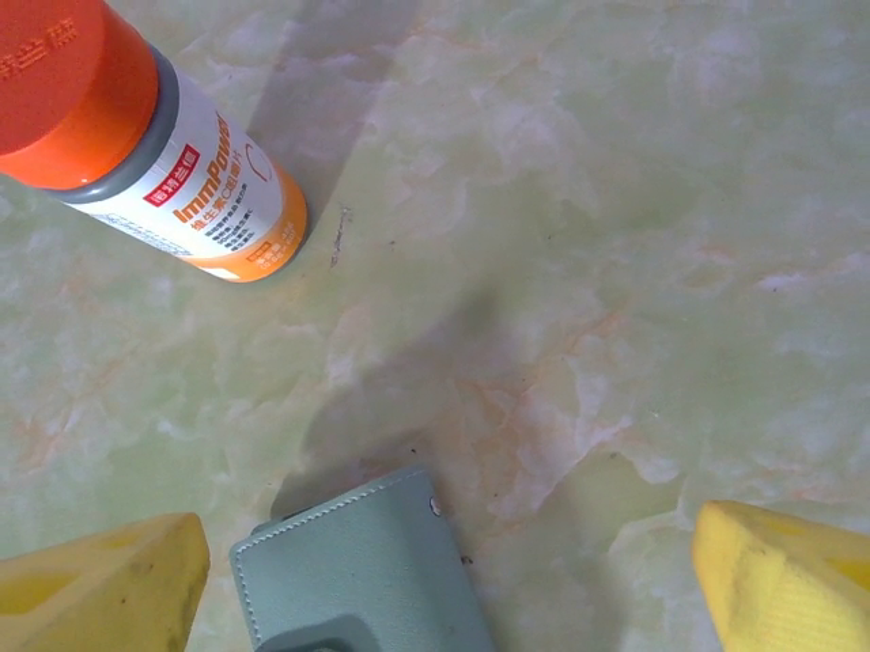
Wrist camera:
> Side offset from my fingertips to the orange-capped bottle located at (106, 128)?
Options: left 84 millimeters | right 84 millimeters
left 84 millimeters
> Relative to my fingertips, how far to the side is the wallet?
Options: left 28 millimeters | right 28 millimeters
left 28 millimeters
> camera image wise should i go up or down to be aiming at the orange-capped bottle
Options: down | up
up
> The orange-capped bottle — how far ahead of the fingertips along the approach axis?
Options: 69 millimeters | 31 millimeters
69 millimeters
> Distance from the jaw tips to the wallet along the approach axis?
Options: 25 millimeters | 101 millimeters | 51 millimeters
51 millimeters
